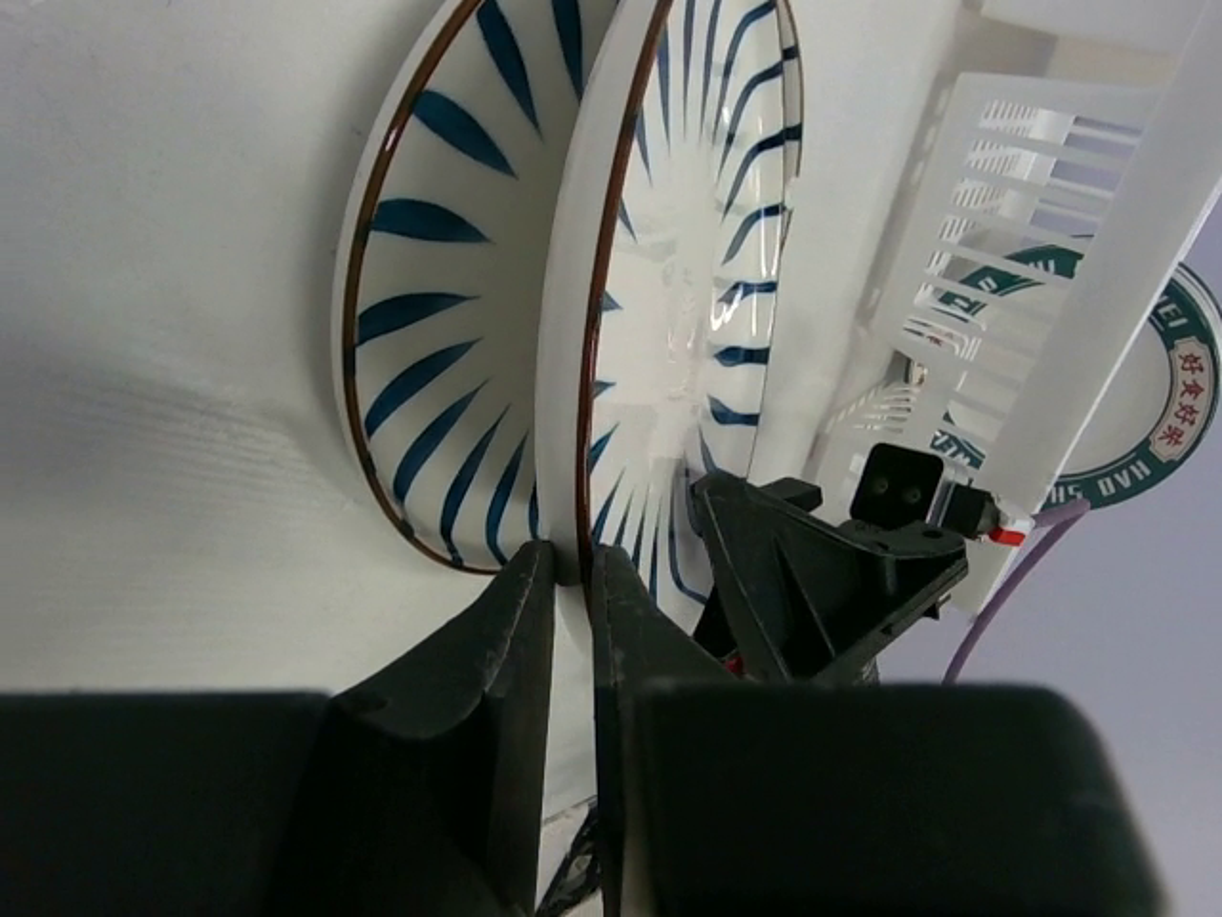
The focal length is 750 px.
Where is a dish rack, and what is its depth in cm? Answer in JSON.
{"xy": [1100, 172], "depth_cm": 35.5}
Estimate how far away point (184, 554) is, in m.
0.167
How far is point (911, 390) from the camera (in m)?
0.470
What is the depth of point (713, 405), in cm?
28.1
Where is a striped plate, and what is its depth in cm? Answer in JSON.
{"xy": [443, 253], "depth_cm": 18.2}
